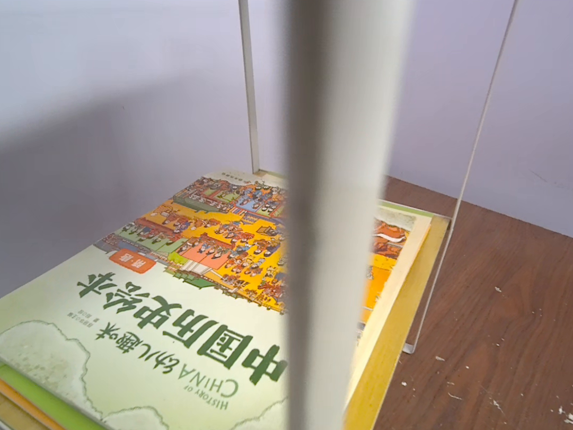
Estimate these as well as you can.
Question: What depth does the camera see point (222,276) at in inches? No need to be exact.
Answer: I'd estimate 8 inches.

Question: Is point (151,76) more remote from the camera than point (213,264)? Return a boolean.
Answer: true

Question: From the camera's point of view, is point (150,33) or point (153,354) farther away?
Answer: Point (150,33) is more distant.

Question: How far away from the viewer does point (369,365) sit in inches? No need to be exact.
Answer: 7 inches from the camera.

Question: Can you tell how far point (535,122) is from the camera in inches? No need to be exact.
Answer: About 22 inches.

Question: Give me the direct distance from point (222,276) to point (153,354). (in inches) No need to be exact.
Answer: Roughly 2 inches.

